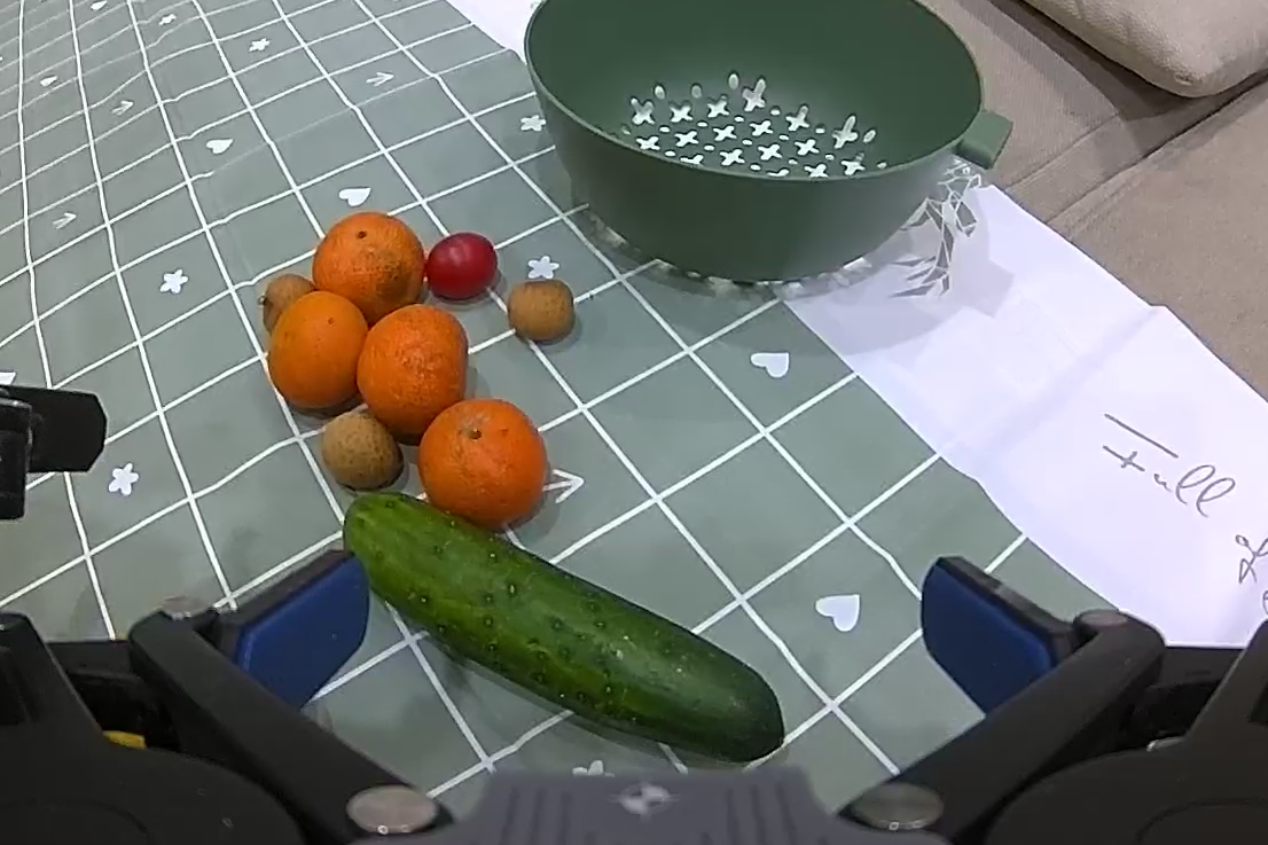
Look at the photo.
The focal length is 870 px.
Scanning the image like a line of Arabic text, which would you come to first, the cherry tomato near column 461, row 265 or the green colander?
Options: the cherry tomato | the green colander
the green colander

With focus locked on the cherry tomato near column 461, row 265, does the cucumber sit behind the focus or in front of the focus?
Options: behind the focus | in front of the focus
in front of the focus

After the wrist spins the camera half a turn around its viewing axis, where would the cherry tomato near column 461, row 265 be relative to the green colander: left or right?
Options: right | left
right

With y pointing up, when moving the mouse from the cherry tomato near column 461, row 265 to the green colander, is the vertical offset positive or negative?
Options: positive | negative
positive

